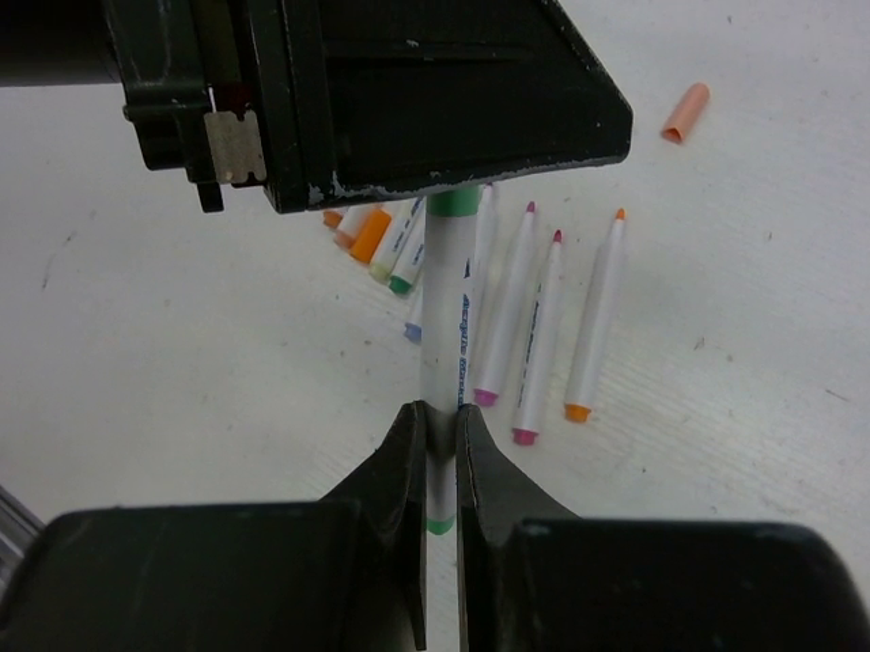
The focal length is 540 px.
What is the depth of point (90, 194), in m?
0.357
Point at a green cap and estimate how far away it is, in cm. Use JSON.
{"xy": [454, 203], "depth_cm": 11.9}
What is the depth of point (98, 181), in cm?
35.8
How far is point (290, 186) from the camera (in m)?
0.080
